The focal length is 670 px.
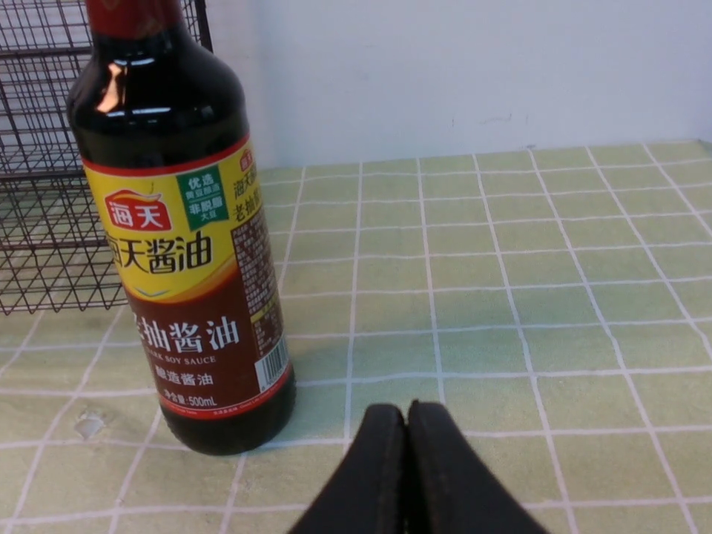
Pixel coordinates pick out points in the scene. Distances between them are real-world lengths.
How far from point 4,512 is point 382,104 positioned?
1.335 feet

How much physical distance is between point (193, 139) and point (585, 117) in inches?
17.42

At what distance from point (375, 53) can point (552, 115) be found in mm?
161

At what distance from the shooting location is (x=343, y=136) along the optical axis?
582 millimetres

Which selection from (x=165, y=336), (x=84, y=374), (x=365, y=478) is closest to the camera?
(x=365, y=478)

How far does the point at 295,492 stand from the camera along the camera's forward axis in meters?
0.086

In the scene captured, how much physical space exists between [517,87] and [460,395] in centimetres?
31.8

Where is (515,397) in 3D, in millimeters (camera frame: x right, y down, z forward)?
(81, 66, 338)

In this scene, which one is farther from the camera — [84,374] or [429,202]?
[429,202]

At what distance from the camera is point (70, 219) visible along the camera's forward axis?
0.495 metres

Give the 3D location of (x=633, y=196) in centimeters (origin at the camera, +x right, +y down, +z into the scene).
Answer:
(21.1, -5.3, 50.9)

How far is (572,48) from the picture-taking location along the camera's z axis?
1.775 ft

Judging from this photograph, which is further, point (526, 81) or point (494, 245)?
point (526, 81)

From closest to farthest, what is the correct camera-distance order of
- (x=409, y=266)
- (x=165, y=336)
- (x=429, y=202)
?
(x=165, y=336)
(x=409, y=266)
(x=429, y=202)

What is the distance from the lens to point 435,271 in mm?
437

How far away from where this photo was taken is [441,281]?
42.9 centimetres

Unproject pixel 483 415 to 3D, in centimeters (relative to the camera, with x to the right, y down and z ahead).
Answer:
(6.3, 7.3, 32.8)

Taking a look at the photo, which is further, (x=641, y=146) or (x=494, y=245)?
(x=641, y=146)

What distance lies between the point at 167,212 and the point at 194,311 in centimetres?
4.4

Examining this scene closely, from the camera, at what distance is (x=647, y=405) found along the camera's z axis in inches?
13.10

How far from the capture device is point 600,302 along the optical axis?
1.321ft

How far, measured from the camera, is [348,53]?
0.541 meters

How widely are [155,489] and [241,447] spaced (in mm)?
40
